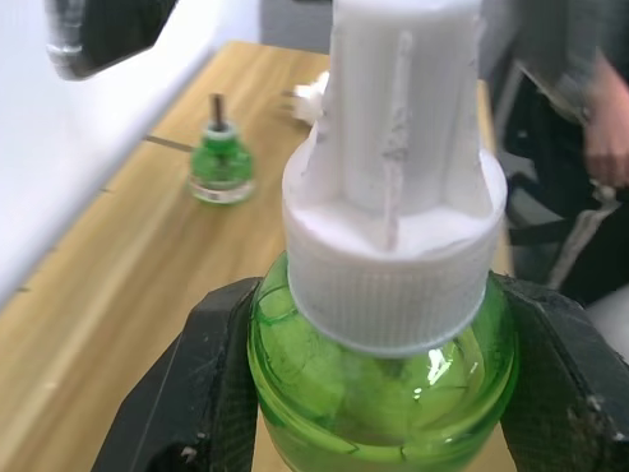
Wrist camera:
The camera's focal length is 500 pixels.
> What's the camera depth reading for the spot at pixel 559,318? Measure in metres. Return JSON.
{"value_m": 0.070}
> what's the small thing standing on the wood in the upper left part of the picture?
it's a little green bottle with a dark stick-like piece poking out of the top.
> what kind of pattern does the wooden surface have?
it has a wood grain with a few thin dark seams across it.
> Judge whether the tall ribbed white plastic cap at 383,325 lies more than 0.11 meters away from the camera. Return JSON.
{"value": false}
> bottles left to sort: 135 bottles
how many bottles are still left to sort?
there are 135 bottles left to sort.
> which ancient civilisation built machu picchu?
machu picchu was built by the inca.
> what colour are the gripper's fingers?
the gripper's fingers are black.
